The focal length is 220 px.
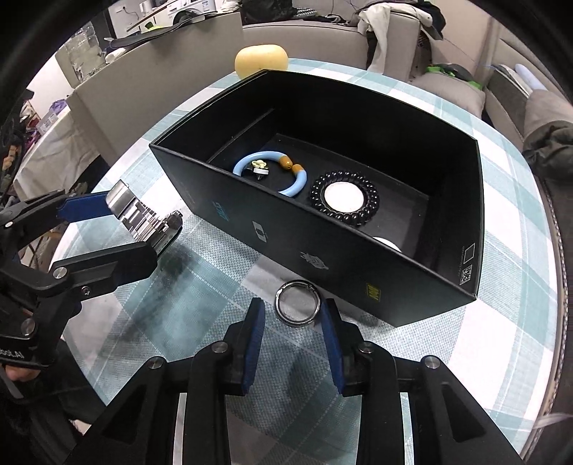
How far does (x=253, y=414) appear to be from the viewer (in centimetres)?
10.0

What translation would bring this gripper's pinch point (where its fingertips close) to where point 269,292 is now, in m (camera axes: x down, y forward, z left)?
(-0.009, 0.004, 0.016)

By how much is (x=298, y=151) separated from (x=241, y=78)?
179 millimetres

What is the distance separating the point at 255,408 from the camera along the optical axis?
4.02 inches

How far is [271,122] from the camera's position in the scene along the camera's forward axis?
181mm

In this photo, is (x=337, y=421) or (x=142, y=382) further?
(x=337, y=421)

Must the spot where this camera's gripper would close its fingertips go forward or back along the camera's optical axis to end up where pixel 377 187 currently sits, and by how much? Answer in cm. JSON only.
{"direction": "forward", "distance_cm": 3.5}

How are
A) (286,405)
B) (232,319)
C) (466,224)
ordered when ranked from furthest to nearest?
(232,319)
(286,405)
(466,224)

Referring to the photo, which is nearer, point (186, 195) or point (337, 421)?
point (337, 421)

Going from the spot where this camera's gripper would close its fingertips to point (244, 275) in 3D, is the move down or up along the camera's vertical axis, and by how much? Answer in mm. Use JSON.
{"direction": "up", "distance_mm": 19}

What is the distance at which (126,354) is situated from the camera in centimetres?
11.3

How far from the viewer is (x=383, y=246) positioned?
0.215 feet

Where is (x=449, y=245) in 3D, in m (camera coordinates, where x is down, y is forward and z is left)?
(-0.001, 0.092, -0.080)

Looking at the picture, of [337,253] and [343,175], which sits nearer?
[337,253]

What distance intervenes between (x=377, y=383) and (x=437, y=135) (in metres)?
0.151

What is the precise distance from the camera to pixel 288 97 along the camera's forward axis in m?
0.154

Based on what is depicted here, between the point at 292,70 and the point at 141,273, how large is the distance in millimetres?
392

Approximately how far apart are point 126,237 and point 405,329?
232 millimetres

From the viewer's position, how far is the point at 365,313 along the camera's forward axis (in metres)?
0.125

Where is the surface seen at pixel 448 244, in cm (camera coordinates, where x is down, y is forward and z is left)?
(-0.2, 9.5, -8.1)

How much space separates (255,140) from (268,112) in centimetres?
2.9

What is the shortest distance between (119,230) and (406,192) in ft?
0.853

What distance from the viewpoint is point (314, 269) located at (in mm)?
113

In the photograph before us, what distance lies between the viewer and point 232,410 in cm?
10.1

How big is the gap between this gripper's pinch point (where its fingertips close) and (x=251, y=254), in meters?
0.046

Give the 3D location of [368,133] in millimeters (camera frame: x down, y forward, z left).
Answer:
(-88, 147, -58)

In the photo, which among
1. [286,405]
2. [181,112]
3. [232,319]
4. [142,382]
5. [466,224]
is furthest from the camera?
[181,112]
